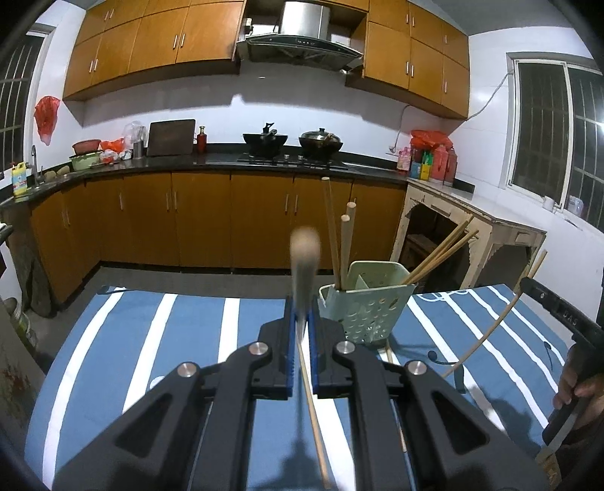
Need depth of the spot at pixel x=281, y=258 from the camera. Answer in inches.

64in

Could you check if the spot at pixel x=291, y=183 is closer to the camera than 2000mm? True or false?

true

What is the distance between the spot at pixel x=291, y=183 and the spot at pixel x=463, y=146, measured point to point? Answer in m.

1.70m

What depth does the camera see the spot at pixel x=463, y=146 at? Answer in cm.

164cm

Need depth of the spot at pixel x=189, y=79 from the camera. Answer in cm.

138cm

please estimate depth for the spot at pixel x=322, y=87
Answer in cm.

160cm

